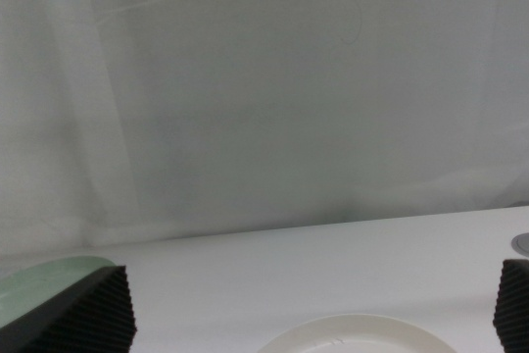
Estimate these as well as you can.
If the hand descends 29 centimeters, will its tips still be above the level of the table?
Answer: no
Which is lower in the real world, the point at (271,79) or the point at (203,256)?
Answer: point at (203,256)
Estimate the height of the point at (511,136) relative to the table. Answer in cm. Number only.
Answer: 8.7
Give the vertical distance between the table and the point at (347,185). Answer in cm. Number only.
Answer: 4.8
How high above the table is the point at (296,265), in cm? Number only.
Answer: 0.0
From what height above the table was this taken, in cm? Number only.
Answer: 27.4
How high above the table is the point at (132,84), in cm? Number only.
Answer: 22.5
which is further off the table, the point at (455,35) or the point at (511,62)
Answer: point at (455,35)
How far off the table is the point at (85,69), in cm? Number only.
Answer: 25.1
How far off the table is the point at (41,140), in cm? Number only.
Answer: 16.8
